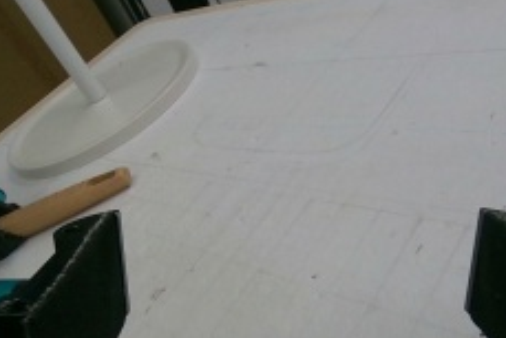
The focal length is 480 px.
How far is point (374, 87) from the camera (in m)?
0.294
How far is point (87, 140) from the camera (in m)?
0.411
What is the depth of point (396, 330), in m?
0.171
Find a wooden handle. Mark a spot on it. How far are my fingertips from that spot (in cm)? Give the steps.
Where the fingertips would meet: pixel (284, 248), depth ≈ 11.2 cm
Wooden handle: pixel (74, 199), depth ≈ 33.5 cm
Forward = object depth - fingertip depth = 33.5 - 11.2 = 22.3 cm
Right of the fingertips ≈ -12.9 cm
Down from the fingertips ≈ -2.1 cm
Distance = sqrt(forward^2 + right^2 + down^2) = sqrt(22.3^2 + (-12.9)^2 + (-2.1)^2) = 25.8 cm
